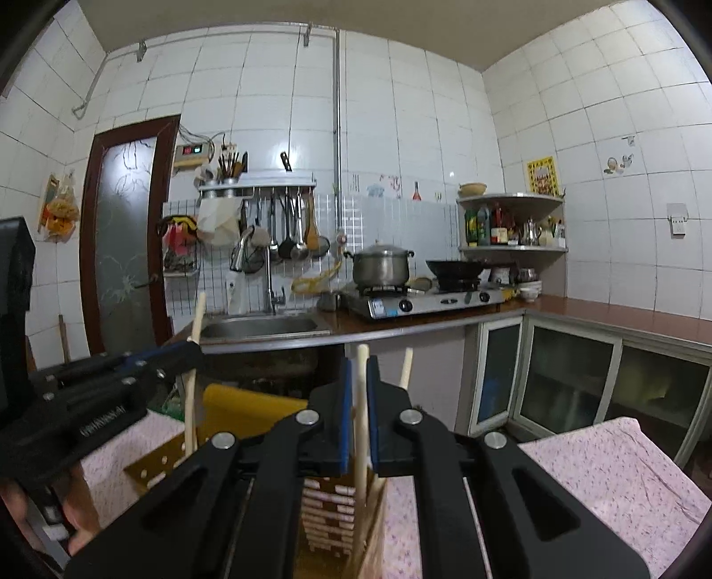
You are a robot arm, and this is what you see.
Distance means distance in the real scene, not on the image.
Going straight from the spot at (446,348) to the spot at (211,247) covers 3.9 feet.
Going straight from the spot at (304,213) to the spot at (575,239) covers 5.2 feet.
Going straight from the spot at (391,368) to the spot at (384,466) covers 3.2 feet.
